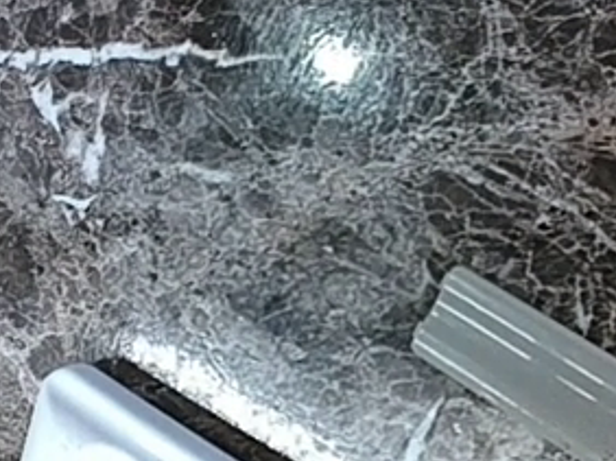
- Range to point <149, 167>? Reply in plain English.
- The image puts point <149, 167> at a depth of 212 millimetres.
- From where the camera stands, is point <518, 79> or point <250, 326> closer? Reply in plain English.
- The nearer to the camera, of point <518, 79> and point <250, 326>, is point <518, 79>.
- Looking at this photo, is point <1, 230> farther from the camera than point <287, 317>? Return a boolean.
- True
- Under 85 millimetres from the camera, point <505, 92>? Return a boolean.
- False
- Distance of point <483, 208> from the lens? Reply in plain English.
- Seen from the camera, point <483, 208> lies at a depth of 172 millimetres.
- Give the 3D distance separating point <287, 317> and point <149, 167>. Reply in plain English.
- distance from point <287, 317> to point <149, 167> is roughly 61 millimetres
